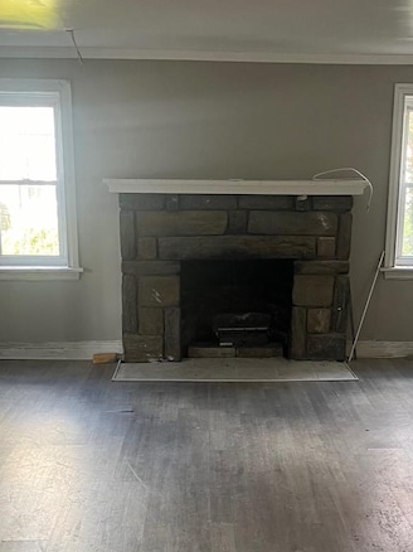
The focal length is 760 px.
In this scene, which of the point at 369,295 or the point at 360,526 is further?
the point at 369,295

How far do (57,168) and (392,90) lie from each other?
2752 mm

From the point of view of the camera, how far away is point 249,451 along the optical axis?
426 cm

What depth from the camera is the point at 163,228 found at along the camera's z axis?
603 centimetres

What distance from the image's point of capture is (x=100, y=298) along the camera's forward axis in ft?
20.8

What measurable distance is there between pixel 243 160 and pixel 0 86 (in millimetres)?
1972

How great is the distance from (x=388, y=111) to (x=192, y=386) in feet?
8.94

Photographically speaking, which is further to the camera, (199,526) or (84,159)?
(84,159)

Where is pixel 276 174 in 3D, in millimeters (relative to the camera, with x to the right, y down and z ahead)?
(573, -815, 6266)

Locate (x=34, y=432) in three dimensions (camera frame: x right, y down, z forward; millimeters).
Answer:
(-1053, 962, 4596)

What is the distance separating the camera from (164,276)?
606cm

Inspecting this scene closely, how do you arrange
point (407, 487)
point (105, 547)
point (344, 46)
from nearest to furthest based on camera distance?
point (105, 547)
point (407, 487)
point (344, 46)

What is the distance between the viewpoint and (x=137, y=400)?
524cm

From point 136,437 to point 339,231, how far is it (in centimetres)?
258

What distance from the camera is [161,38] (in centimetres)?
549

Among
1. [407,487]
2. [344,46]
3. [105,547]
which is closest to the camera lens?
[105,547]

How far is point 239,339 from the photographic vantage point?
21.0 feet

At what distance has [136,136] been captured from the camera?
6218 millimetres

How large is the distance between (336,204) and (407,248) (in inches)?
32.5

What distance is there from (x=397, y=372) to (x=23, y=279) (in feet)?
10.3

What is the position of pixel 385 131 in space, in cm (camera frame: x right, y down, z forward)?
(146, -116, 623)

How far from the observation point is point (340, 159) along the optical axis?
6247mm

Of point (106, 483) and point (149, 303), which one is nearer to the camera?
point (106, 483)
